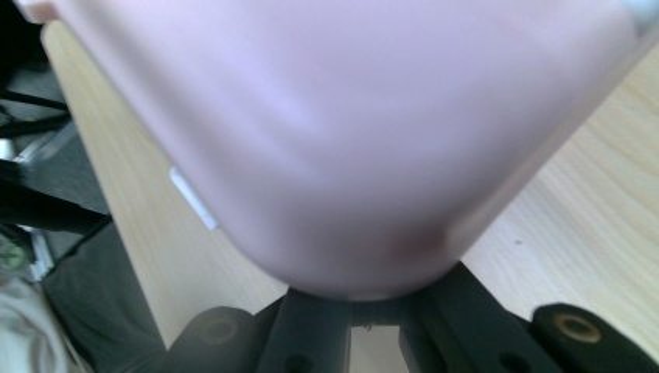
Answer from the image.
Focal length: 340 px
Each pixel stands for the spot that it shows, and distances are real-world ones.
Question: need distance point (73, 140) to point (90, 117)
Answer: The distance is about 43.3 in.

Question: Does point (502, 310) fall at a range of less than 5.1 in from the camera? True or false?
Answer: true

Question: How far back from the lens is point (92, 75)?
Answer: It's about 14.9 in away.

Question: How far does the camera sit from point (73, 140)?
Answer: Roughly 48.3 in from the viewpoint.

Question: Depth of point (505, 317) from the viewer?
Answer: Roughly 2.2 in from the viewpoint.

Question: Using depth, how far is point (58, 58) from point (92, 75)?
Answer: That's roughly 2.6 in.

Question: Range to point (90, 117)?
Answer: Depth: 14.4 in.

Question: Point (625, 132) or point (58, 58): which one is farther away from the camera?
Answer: Point (58, 58) is the farther one.

